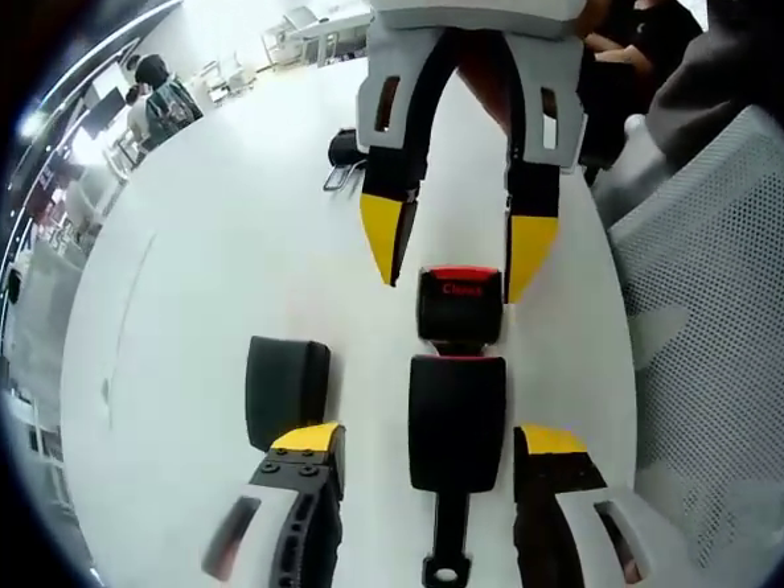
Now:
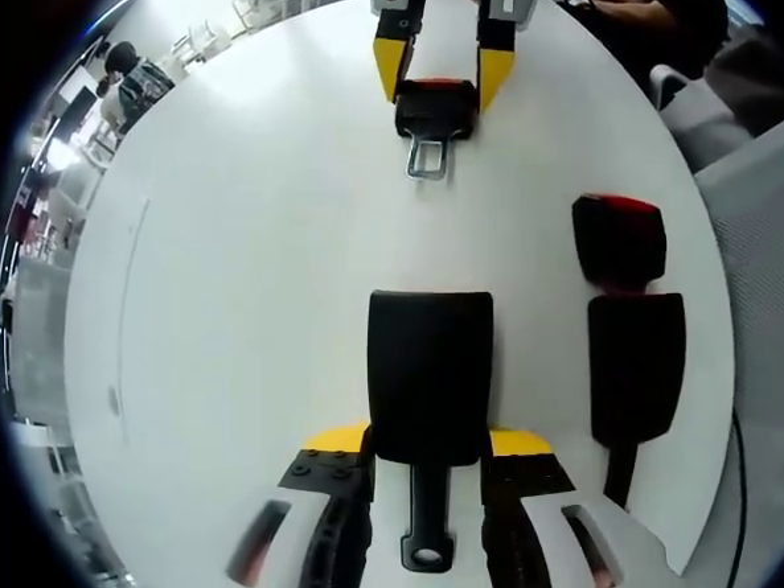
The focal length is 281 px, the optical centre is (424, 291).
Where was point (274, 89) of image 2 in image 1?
[252, 154]
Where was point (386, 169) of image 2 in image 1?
[301, 237]
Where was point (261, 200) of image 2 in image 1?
[223, 249]
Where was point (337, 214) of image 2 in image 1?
[264, 268]
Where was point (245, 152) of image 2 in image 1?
[221, 208]
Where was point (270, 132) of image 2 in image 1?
[240, 195]
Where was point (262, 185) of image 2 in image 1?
[226, 238]
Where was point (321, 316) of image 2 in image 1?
[241, 339]
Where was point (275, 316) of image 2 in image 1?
[216, 335]
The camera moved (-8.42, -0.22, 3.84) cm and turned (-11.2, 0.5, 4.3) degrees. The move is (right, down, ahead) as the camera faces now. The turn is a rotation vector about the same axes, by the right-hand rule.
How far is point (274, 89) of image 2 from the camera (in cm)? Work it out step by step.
Match in image 1: (252, 154)
Lens distortion: too large to triangulate
Depth ≈ 20.0 cm
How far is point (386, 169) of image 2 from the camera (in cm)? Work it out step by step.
Match in image 1: (301, 237)
Lens distortion: too large to triangulate
Depth ≈ 16.1 cm
